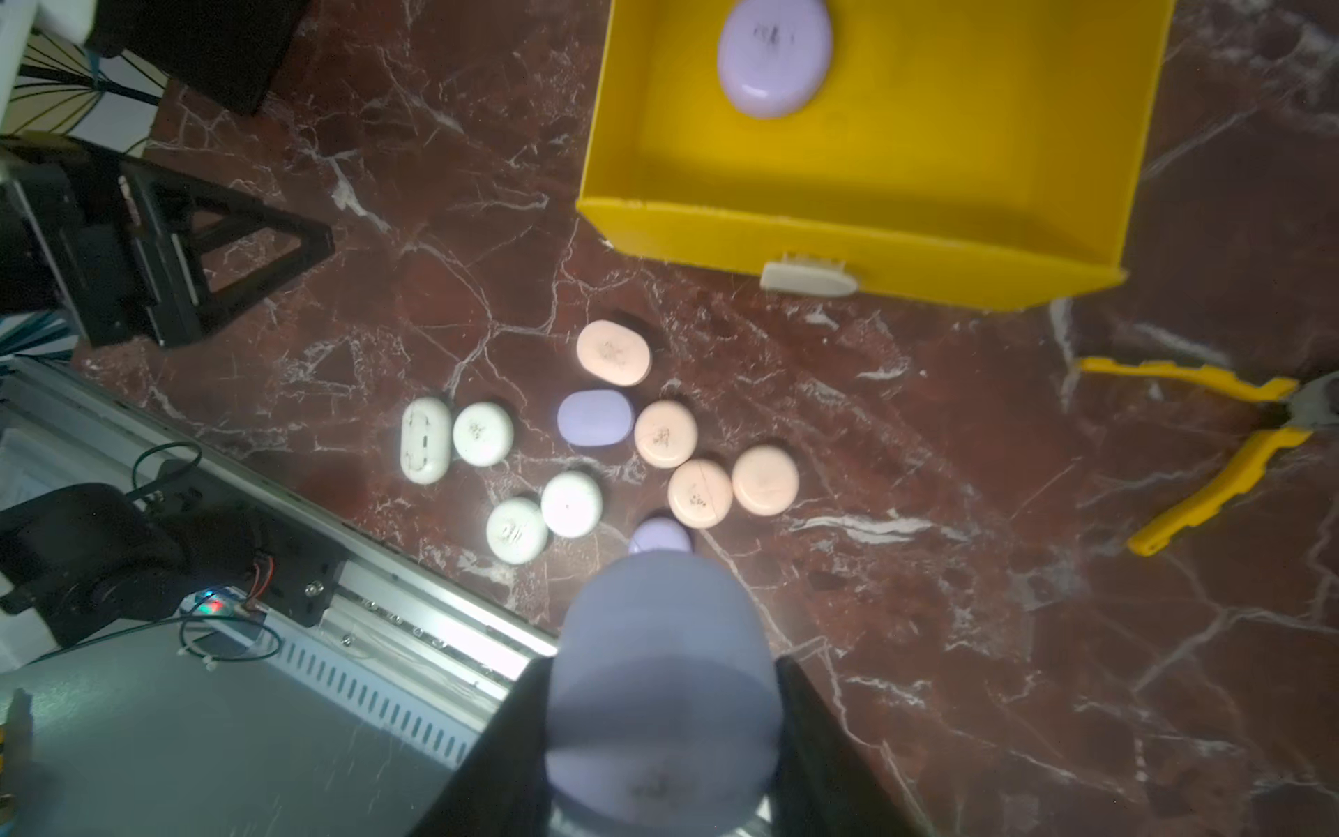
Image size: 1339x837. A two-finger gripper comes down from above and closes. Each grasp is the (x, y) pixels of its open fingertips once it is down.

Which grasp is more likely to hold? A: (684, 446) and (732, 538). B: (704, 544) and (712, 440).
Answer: B

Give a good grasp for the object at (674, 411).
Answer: [[684, 535], [718, 448]]

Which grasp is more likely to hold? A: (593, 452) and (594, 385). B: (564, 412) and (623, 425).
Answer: A

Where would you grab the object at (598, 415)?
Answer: [[554, 409], [651, 428]]

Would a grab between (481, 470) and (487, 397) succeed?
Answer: Yes

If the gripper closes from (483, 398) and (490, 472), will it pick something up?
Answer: Yes

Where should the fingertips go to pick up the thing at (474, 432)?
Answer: [[487, 392], [491, 477]]

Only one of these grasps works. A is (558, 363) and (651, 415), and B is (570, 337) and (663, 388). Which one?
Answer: B

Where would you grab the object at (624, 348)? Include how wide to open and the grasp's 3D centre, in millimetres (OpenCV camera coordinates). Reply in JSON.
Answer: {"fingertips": [[568, 366], [670, 347]], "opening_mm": 85, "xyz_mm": [-31, -41, 381]}

